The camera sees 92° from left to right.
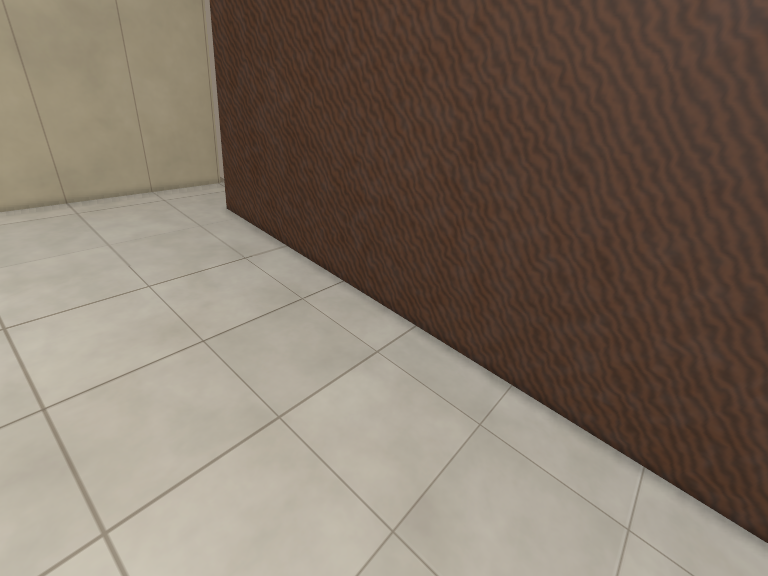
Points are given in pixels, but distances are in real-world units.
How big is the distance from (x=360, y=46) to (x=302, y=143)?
362 mm

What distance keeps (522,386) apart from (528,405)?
0.167 ft

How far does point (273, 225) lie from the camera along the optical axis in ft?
4.837

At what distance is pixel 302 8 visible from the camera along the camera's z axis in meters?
1.030

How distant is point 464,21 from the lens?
0.768m

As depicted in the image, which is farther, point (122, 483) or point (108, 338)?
point (108, 338)

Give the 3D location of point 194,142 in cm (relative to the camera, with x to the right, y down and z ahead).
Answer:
(-89.4, -68.7, 175.4)

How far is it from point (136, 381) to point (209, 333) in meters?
0.202

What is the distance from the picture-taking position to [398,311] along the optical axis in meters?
1.171

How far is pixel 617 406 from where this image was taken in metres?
0.819

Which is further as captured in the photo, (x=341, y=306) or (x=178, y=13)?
(x=178, y=13)

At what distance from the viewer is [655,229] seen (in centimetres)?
67.1

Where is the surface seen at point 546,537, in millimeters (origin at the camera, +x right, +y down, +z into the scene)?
(291, 447, 666)

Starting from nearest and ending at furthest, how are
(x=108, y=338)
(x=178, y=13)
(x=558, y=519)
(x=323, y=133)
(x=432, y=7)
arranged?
(x=558, y=519) < (x=432, y=7) < (x=108, y=338) < (x=323, y=133) < (x=178, y=13)

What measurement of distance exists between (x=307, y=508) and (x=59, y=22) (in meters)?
1.717

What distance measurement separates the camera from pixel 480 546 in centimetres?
63.7

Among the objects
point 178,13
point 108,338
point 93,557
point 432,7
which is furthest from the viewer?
point 178,13

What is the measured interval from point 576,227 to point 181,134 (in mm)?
1717

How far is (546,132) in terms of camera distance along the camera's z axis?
2.412 ft

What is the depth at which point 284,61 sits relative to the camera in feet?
3.746

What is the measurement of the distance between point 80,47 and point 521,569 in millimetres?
1990

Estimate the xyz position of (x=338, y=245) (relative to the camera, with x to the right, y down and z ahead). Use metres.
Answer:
(-0.154, -0.144, 1.256)

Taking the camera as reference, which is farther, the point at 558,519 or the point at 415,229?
the point at 415,229
